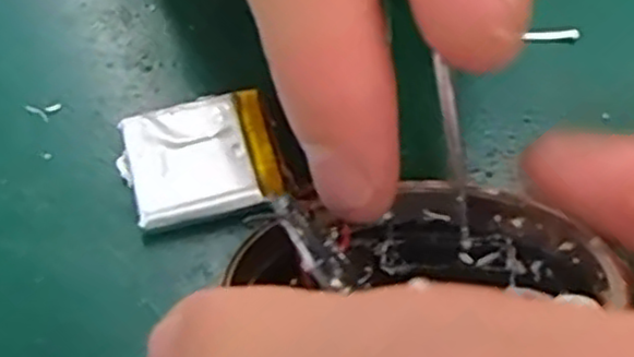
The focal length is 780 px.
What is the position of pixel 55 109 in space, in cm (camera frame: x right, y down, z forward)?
(-4.1, -1.1, 12.0)

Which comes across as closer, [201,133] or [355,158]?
[355,158]

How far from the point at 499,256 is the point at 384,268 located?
1.5cm

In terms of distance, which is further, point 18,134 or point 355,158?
point 18,134

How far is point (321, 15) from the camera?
0.282 feet

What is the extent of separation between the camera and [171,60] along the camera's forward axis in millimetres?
126

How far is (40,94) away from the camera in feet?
0.399

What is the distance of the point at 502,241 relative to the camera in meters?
0.103

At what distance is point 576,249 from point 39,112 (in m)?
0.080

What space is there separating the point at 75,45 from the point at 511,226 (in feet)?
0.248

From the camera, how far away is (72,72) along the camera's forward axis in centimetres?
12.4

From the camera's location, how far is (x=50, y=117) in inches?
4.70

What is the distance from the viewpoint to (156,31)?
0.129 metres

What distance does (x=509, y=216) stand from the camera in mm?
102

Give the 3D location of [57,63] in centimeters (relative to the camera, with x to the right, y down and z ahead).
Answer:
(-4.3, -1.9, 12.5)

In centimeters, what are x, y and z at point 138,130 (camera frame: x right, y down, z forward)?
(-2.6, -0.7, 11.3)

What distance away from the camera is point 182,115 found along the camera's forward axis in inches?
4.51

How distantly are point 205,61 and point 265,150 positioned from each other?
23 millimetres

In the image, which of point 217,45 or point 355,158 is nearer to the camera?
point 355,158
